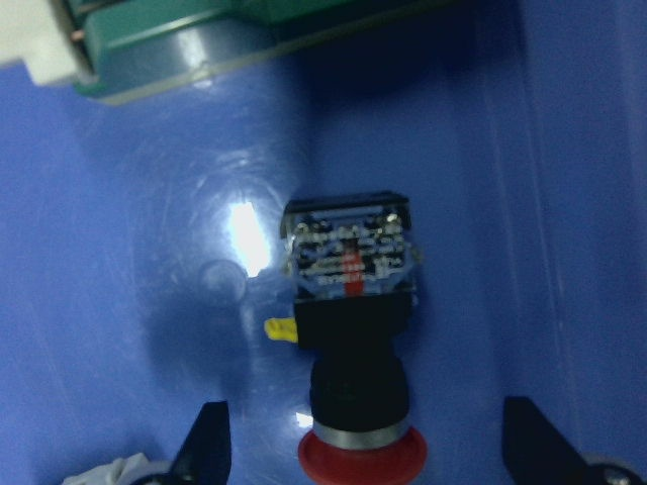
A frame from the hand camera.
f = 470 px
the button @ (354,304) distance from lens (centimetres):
12.4
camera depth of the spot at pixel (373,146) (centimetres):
14.3
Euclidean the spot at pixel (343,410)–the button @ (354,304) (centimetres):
3.1
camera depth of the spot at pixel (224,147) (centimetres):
14.1
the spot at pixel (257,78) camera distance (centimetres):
13.8
